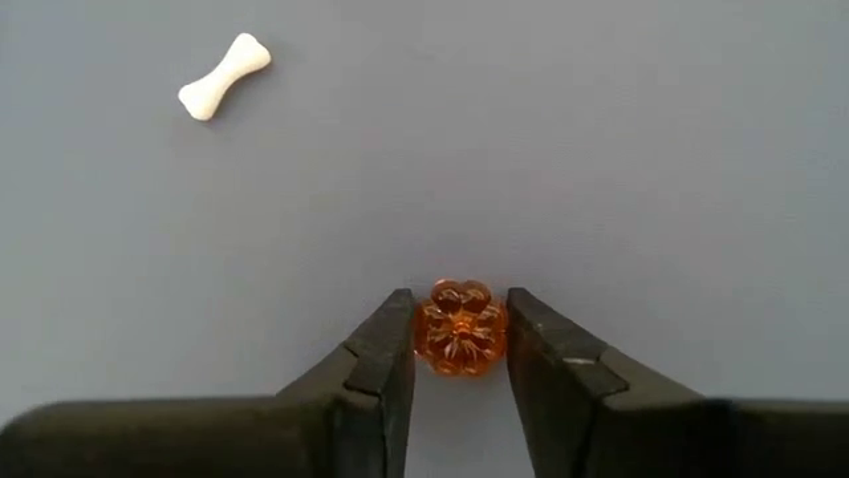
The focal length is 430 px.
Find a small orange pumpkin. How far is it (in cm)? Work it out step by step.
Position in the image: (462, 327)
Edges: (460, 282), (460, 375)
Span in the image = 375 − 282 = 93 px
Actual span ≈ 2.0 cm
Depth = focal length × actual span ÷ span in the image = 430 × 2.0 ÷ 93 = 9.2 cm
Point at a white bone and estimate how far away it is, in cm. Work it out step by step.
Position in the image: (224, 76)
Edges: (187, 111), (259, 43)
Span in the image = √((259 − 187)² + (111 − 43)²) = 99 px
Actual span ≈ 2.3 cm
Depth = focal length × actual span ÷ span in the image = 430 × 2.3 ÷ 99 = 10.0 cm
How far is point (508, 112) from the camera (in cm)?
10.1
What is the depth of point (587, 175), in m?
0.101
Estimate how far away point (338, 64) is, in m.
0.101
